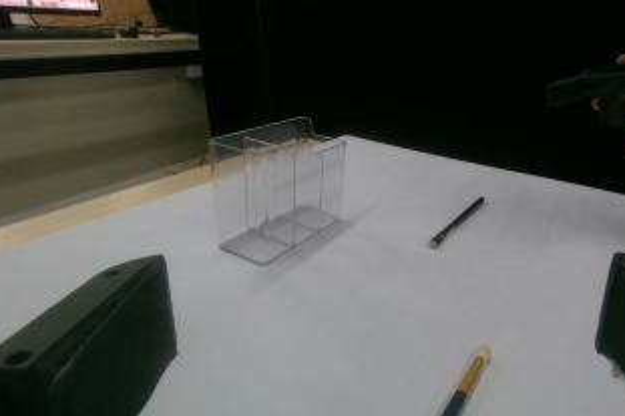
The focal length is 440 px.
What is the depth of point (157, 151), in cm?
175.7
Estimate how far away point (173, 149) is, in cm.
181.2
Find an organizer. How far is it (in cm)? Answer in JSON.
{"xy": [278, 185], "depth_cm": 36.4}
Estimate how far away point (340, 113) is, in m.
1.183
